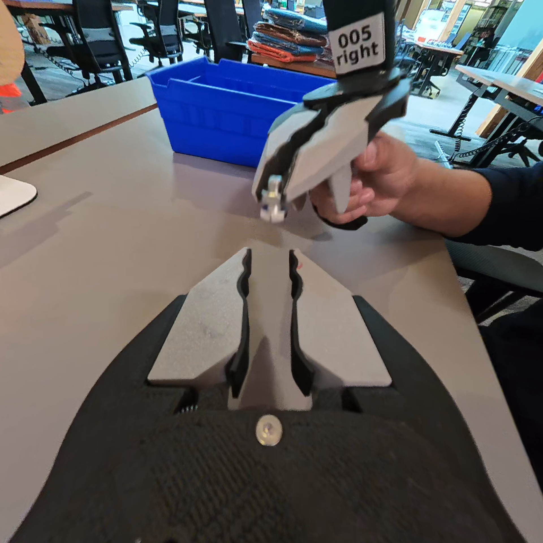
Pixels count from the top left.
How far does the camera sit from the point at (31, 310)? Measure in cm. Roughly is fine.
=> 18 cm
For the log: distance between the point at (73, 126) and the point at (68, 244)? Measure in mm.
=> 327 mm
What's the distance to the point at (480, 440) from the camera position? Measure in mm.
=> 160 mm
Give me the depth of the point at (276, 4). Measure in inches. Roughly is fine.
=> 186 in
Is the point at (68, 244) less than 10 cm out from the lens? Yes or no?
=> No
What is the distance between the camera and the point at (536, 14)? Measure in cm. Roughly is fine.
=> 359 cm
